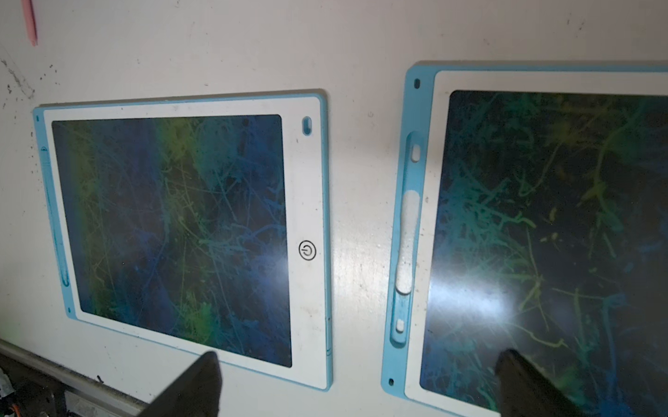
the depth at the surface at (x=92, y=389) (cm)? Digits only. 34.5
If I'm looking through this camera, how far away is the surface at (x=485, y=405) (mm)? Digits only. 184
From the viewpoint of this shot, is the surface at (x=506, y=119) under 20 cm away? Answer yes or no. Yes
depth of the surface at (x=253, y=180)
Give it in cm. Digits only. 21.8
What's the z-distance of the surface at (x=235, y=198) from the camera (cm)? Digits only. 22.7
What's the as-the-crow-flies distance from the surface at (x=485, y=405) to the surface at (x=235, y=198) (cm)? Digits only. 20.1
